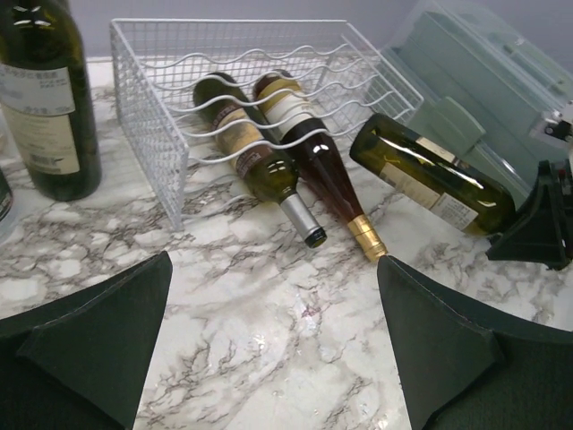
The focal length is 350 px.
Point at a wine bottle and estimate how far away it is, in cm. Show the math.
Pixel: (418, 167)
Endpoints: (360, 131), (508, 225)
Apparent size = √((508 - 360)² + (225 - 131)²) = 175 px
Actual size ≈ 21.3 cm
Depth = focal length · actual size / apparent size = 350 · 21.3 / 175 = 42.6 cm
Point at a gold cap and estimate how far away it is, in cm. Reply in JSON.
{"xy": [361, 227], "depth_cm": 48.3}
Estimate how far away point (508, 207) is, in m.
0.416
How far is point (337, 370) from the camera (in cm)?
39.7
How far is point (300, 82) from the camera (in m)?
0.702
